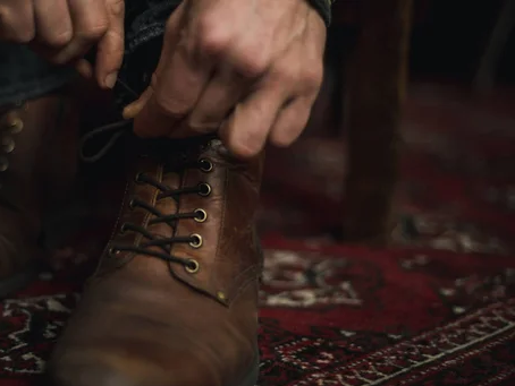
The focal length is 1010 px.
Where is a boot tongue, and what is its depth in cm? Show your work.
Location: (167, 205)
Edge pixels: (162, 237), (171, 171)
Span in the image = sqrt((171 - 162)^2 + (237 - 171)^2) = 67 px
True span ≈ 4.0 cm
Depth = focal length * true span / span in the image = 1010 * 4.0 / 67 = 60.3 cm
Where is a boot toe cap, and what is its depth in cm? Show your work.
Location: (128, 379)
Edge pixels: (44, 377), (219, 384)
Span in the image = sqrt((219 - 44)^2 + (384 - 377)^2) = 175 px
True span ≈ 8.8 cm
Depth = focal length * true span / span in the image = 1010 * 8.8 / 175 = 50.8 cm
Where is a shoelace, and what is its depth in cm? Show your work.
Location: (146, 206)
Edge pixels: (106, 125), (199, 269)
Span in the image = sqrt((199 - 106)^2 + (269 - 125)^2) = 171 px
True span ≈ 10.2 cm
Depth = focal length * true span / span in the image = 1010 * 10.2 / 171 = 60.2 cm
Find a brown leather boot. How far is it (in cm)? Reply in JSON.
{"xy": [167, 301], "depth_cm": 56.7}
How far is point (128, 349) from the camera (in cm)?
52.4
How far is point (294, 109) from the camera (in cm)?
54.3
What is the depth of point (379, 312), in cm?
70.8
